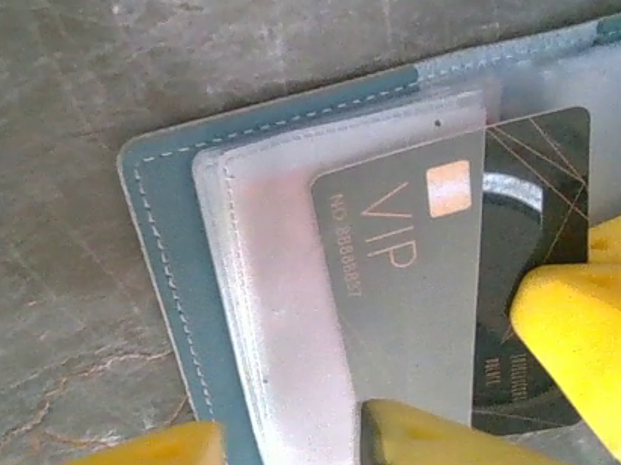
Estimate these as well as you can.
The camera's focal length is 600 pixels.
The distance from the camera to point (47, 423) is 4.8 inches.
The range from the camera to the black credit card @ (410, 286) is 4.9 inches.
The z-distance from the camera to point (138, 267) is 4.5 inches.
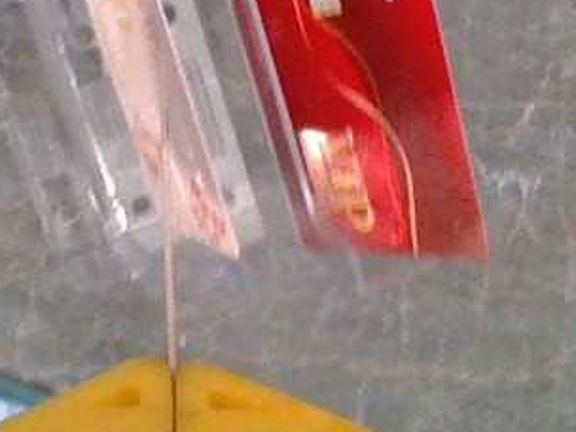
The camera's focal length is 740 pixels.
The distance from the camera to point (571, 25) is 12.5 inches.
The range from the camera to point (127, 412) is 3.1 inches.
The z-distance from the camera to point (103, 317) is 11.2 inches.
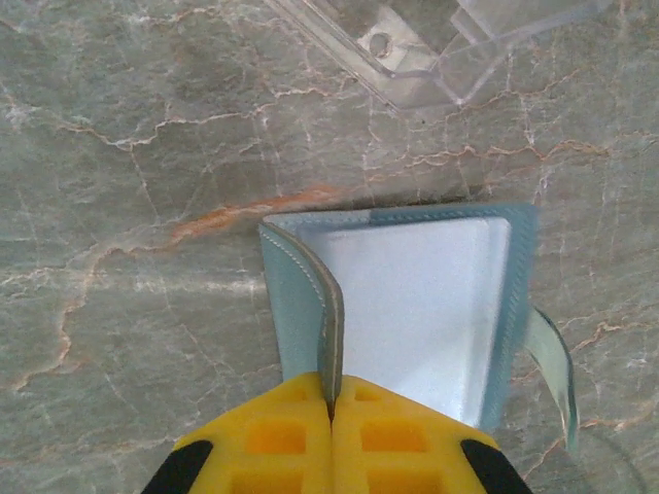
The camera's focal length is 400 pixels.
The distance from the camera to the teal card holder @ (423, 298) is 6.1 inches.
The range from the camera to point (220, 147) is 4.7 inches.
The z-distance from the camera to point (116, 105) is 4.3 inches.
